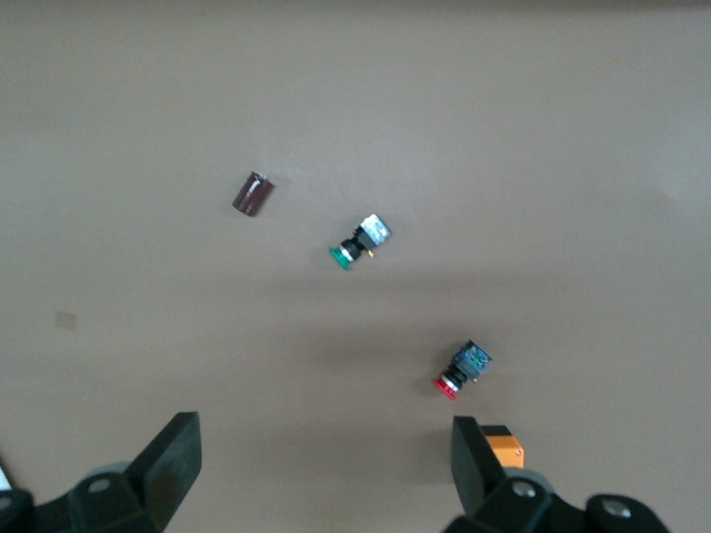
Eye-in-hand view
is the spot at (439,33) behind the spot at (147,498) depth-wise
Return a boolean. Answer: true
